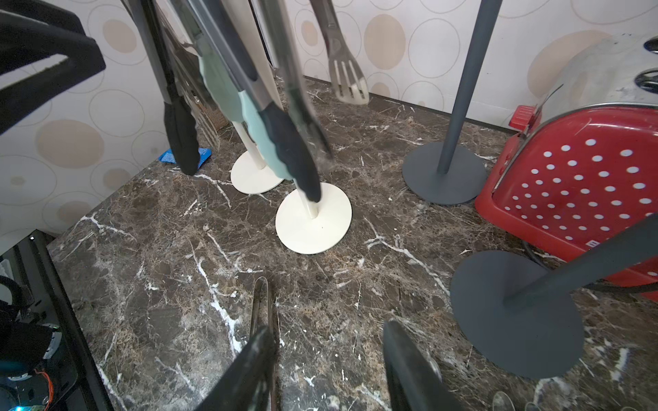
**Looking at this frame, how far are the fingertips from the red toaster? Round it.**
About 12 inches.

